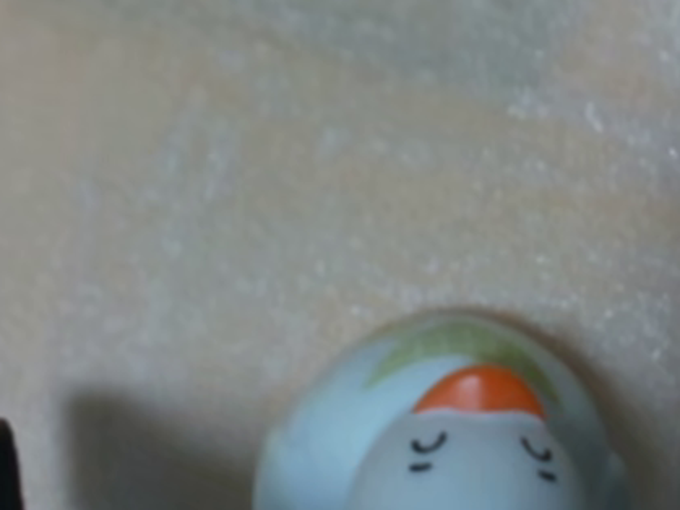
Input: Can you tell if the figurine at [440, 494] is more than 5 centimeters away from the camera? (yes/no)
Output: Yes
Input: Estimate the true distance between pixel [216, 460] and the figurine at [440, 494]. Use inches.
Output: About 1.9 inches
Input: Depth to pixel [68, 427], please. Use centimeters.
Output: About 13.5 centimeters
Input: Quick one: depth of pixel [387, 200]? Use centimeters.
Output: About 12.3 centimeters
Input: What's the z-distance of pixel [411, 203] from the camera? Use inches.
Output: About 4.8 inches
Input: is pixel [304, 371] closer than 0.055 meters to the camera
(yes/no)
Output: No
